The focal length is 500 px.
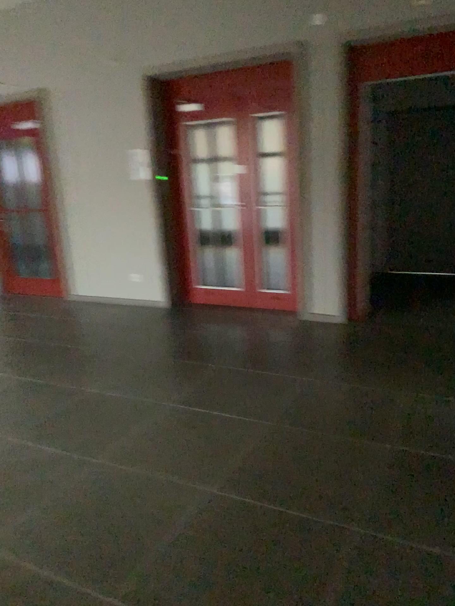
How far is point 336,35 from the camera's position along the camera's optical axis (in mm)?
4133

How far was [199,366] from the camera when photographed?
151 inches

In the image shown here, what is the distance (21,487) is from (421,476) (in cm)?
191

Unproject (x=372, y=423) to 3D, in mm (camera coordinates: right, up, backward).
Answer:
(817, -716, -2830)

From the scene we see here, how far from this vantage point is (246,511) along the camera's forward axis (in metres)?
2.17

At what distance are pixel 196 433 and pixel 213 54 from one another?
3.57m

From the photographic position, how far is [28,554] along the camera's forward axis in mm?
1988

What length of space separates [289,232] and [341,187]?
654 mm

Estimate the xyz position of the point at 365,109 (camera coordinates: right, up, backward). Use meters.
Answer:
(1.21, 1.64, -4.40)

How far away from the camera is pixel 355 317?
4746 mm

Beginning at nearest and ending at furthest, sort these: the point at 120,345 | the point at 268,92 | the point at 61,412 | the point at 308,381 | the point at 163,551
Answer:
the point at 163,551 → the point at 61,412 → the point at 308,381 → the point at 120,345 → the point at 268,92

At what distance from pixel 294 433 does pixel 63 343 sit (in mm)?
2517

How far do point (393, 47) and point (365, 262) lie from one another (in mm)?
1856

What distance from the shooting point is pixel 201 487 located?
7.73ft

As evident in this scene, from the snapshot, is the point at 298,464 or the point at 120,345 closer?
the point at 298,464

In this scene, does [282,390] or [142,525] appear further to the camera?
[282,390]

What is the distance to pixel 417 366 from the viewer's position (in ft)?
11.8

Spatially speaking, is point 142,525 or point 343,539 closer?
point 343,539

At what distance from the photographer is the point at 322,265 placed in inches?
186

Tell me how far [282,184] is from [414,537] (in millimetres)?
3548

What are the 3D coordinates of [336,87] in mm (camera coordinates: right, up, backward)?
(939, 1783, -4301)

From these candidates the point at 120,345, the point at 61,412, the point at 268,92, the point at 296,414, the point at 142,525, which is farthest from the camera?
the point at 268,92

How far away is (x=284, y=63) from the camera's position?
15.1 feet
